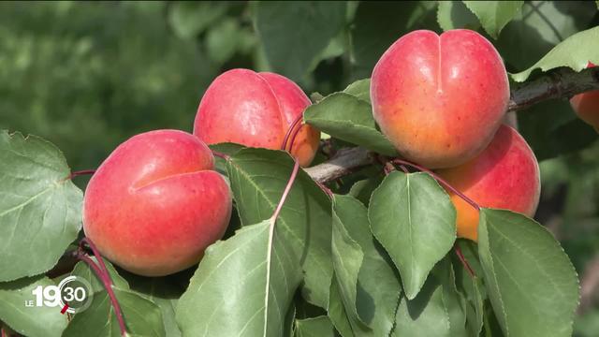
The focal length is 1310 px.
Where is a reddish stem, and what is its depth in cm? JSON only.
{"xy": [440, 181], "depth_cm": 48.2}
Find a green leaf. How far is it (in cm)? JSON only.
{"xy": [293, 215], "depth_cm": 46.8}
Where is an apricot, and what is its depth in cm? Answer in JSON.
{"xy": [156, 203], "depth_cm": 45.6}
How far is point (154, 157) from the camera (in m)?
0.464
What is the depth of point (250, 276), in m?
0.448
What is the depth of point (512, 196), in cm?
49.4
